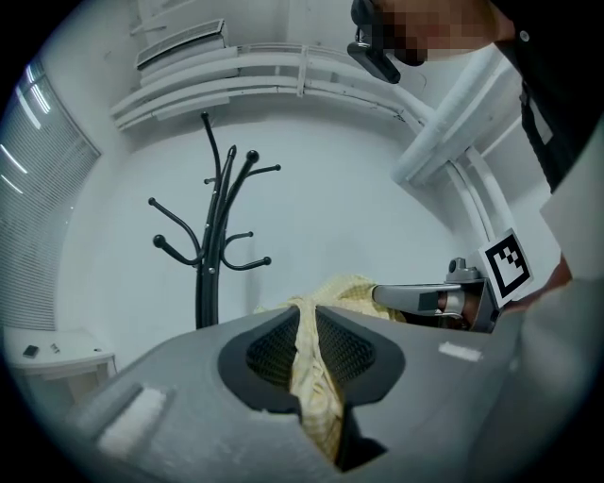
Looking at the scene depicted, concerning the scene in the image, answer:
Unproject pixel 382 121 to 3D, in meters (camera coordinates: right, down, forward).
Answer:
(1.004, -1.477, 1.335)

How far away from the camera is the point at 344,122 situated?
1206mm

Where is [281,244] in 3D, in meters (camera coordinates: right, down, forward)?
(-0.108, 0.034, 0.705)

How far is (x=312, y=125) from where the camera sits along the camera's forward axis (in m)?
1.118

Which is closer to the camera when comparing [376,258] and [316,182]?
[376,258]

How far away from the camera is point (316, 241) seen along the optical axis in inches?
28.66

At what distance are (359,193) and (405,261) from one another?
0.519 m

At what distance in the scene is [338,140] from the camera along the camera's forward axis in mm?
1070

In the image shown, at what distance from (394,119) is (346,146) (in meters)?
1.218

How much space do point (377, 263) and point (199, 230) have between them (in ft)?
3.283

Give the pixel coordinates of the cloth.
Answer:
(316, 377)

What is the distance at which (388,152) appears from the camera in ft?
3.622

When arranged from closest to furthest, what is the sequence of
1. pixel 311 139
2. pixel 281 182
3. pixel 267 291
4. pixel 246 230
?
1. pixel 267 291
2. pixel 246 230
3. pixel 281 182
4. pixel 311 139

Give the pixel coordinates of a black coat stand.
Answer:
[216, 236]

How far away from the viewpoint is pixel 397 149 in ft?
3.780

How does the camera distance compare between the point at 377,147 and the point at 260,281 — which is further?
the point at 377,147

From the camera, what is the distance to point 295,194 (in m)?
0.821

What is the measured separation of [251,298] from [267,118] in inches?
61.16

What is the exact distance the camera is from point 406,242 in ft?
2.567
